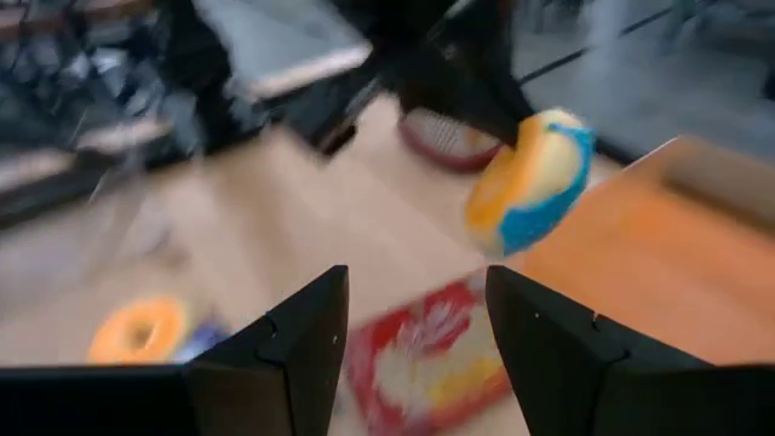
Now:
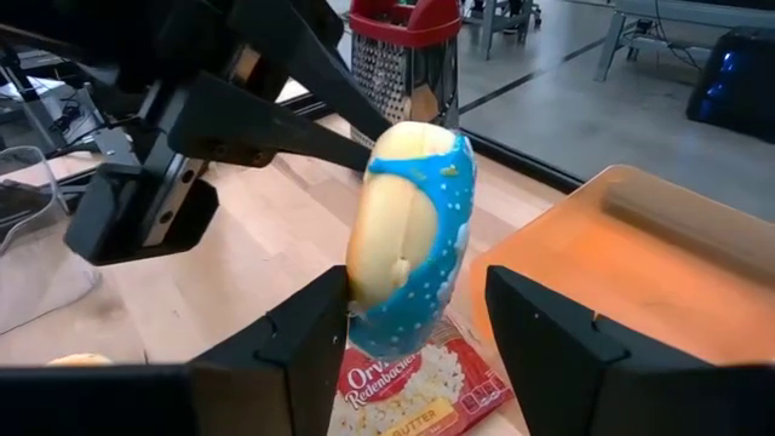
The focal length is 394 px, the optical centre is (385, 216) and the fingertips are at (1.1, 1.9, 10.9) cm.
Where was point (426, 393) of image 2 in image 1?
[473, 353]
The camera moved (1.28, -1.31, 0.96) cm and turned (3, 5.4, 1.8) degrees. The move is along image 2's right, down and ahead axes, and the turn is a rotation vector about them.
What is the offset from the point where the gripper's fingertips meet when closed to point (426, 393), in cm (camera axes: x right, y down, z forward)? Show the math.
Match in image 1: (473, 353)
Lens distortion: small
With the camera's turn undone = (473, 353) rotated by (-3, -5.4, -1.8) degrees = (441, 372)
Parallax in y = 372 − 393 = -21 px
Pixels from centre = 372 − 216 = 156 px
Depth = (focal length × move down − pixels from centre × move ahead) ÷ parallax = (394 × (-1.31) − 156 × 0.96) ÷ (-21) = (-516.14 − 149.76) ÷ (-21) = -665.9 ÷ (-21) = 31.7 cm
Right of the camera = (x − centre x) × depth ÷ focal length = (426 − 385) × 31.7 ÷ 394 = 3.3 cm
Down from the camera = (y − centre y) × depth ÷ focal length = (393 − 216) × 31.7 ÷ 394 = 14.2 cm
From the fingertips = (right, down, depth) − fingertips = (3.3, 14.2, 31.7) − (1.1, 1.9, 10.9) = (2.2, 12.3, 20.8) cm
If I closed now, would that point be between the fingertips? no
